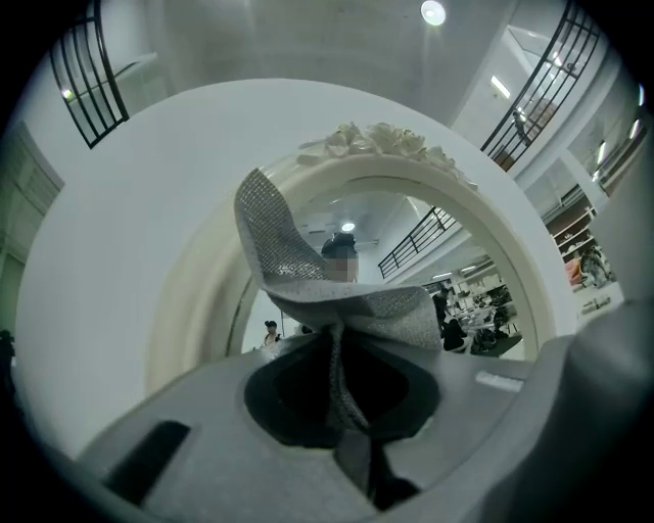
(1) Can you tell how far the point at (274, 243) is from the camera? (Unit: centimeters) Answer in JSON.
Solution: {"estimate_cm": 9.9}
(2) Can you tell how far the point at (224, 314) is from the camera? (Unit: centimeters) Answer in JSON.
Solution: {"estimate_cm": 8.9}
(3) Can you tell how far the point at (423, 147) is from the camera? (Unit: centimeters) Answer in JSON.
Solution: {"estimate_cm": 19.0}
